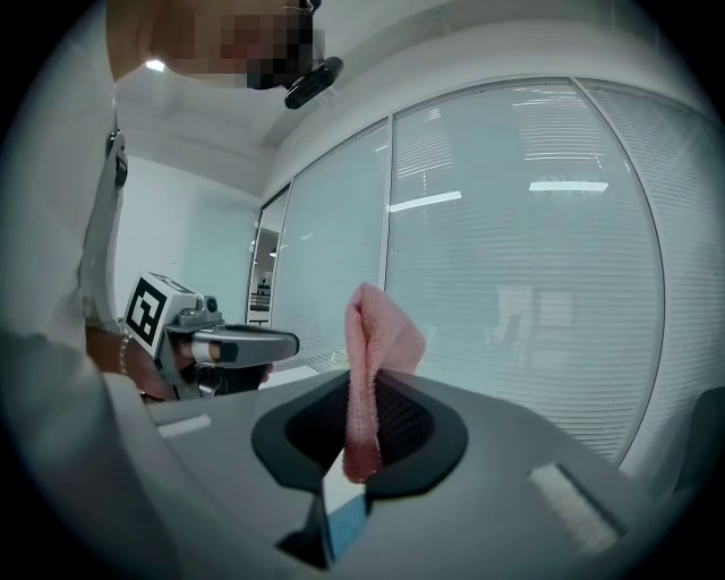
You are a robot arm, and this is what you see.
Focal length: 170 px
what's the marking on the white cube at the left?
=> a black and white square fiducial-style marker
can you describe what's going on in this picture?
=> a fisheye view looks out over a grey gripper with dark jaws holding a piece of fabric. a person in light clothing stands on the left, with another gripper-like device at their hand. behind them is a room with large glass panels and blinds.
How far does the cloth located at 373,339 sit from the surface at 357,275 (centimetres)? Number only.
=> 74.3
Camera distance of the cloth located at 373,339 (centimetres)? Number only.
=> 10.0
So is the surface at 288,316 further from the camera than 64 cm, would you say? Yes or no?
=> yes
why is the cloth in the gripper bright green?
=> it isn't green, the cloth in the gripper is pink.
